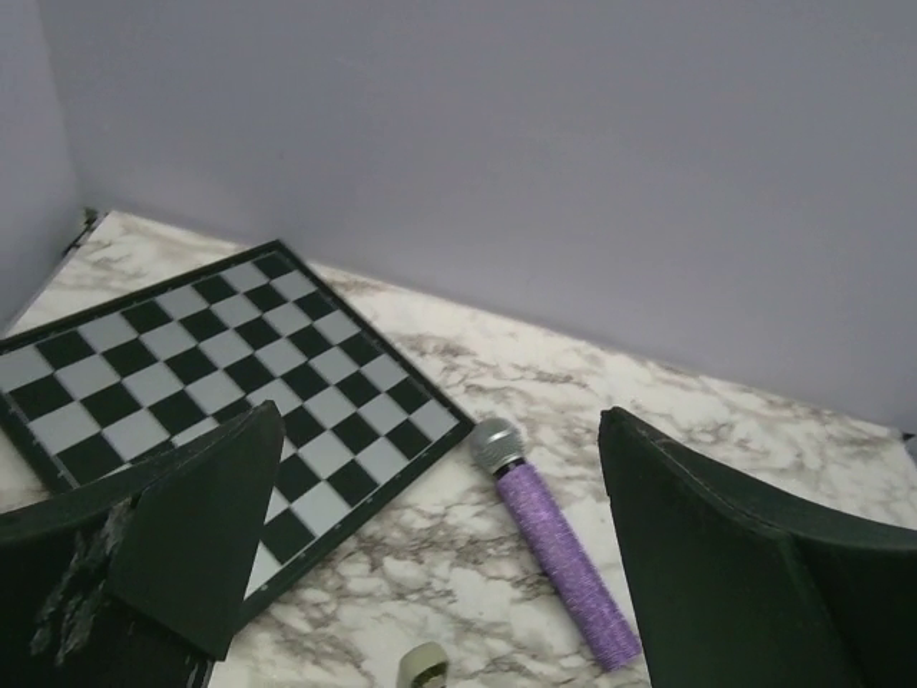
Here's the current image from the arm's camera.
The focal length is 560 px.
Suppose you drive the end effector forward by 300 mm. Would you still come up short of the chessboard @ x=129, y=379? No
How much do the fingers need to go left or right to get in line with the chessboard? Left 279 mm
